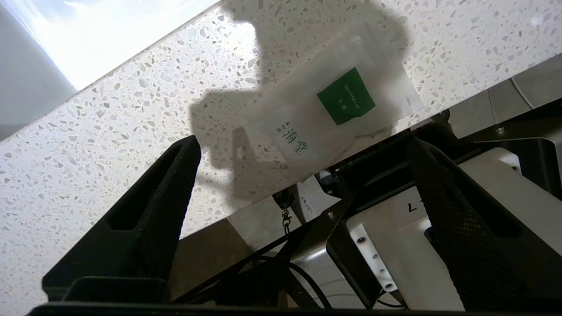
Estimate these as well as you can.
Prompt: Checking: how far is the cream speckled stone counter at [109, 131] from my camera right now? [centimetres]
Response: 19.9 centimetres

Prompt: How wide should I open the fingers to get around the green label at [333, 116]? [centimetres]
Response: 2.9 centimetres

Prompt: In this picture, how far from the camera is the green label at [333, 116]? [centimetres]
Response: 19.4 centimetres

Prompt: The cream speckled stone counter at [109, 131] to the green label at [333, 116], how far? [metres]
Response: 0.157 metres

